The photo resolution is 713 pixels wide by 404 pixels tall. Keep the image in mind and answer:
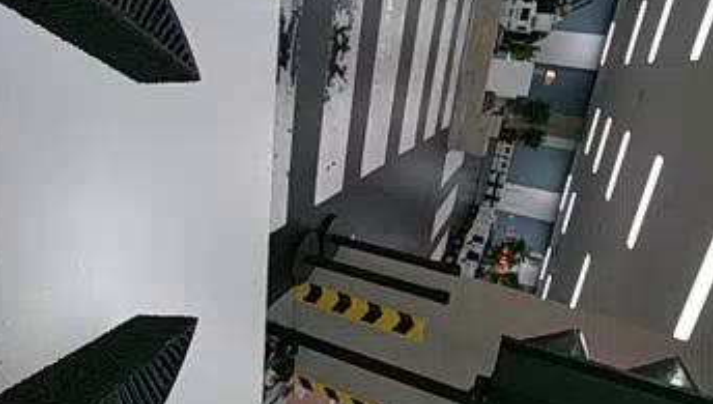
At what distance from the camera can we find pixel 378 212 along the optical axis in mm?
4030

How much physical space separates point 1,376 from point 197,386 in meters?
0.292

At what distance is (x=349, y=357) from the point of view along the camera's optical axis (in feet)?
5.725

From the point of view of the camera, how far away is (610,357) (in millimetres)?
2427

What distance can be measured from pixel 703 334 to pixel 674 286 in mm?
872

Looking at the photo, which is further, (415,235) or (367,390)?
(415,235)

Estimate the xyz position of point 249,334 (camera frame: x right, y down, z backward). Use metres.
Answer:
(-0.171, 0.213, -0.723)

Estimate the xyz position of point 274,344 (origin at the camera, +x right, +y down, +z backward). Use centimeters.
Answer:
(-46.4, 81.1, -255.3)

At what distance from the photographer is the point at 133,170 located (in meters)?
0.433

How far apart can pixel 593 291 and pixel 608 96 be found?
17.991 ft

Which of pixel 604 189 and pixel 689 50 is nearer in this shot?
pixel 689 50

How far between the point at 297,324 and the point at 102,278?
8.105 feet

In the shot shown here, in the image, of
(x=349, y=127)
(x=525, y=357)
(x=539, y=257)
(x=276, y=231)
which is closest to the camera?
(x=525, y=357)

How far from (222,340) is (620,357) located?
8.229ft

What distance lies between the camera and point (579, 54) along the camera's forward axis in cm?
1332.1

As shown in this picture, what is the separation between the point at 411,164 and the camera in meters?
4.784

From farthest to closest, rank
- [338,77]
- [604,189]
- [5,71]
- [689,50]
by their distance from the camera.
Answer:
[604,189] > [689,50] > [338,77] > [5,71]

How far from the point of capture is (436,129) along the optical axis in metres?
5.600

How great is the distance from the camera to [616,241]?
6.604m

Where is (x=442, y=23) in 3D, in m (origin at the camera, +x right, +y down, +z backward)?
(0.882, -1.834, -4.585)

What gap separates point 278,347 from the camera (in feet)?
8.573

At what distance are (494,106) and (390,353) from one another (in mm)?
7673

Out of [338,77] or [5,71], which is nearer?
[5,71]
